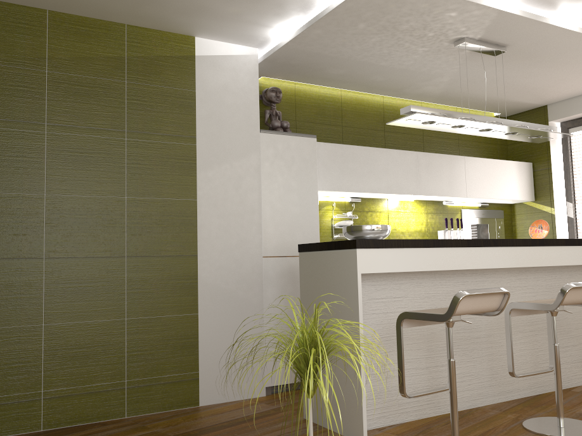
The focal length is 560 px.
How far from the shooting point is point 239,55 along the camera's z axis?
4.45m

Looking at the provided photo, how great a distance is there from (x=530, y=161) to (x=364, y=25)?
10.9 ft

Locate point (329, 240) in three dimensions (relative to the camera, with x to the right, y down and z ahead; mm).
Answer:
(367, 211, 5292)

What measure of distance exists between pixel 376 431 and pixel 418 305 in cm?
83

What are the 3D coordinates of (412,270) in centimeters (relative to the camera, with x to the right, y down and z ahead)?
(73, 31, 339)

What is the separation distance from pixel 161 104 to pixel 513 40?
272cm

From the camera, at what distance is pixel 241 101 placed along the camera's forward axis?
4.43 m

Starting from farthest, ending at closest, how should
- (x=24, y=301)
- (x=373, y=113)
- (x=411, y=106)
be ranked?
1. (x=373, y=113)
2. (x=411, y=106)
3. (x=24, y=301)

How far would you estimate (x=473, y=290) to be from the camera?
8.98 ft

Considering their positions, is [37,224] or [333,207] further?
[333,207]

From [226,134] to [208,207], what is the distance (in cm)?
59

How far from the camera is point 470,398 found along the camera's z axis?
12.5 feet

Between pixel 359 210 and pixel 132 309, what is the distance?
248 cm

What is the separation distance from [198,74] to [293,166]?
1.06m

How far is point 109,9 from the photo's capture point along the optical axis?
378 centimetres

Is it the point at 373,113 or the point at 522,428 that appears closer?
the point at 522,428

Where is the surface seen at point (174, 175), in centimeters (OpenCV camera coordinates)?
(-85, -31, 411)

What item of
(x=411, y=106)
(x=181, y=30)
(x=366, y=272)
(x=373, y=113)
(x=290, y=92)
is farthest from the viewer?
(x=373, y=113)

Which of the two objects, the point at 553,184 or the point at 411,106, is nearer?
the point at 411,106

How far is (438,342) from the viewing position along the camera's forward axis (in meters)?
3.72

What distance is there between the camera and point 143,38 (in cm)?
408

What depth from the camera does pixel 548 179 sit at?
20.2 feet

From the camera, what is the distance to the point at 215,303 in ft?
13.7
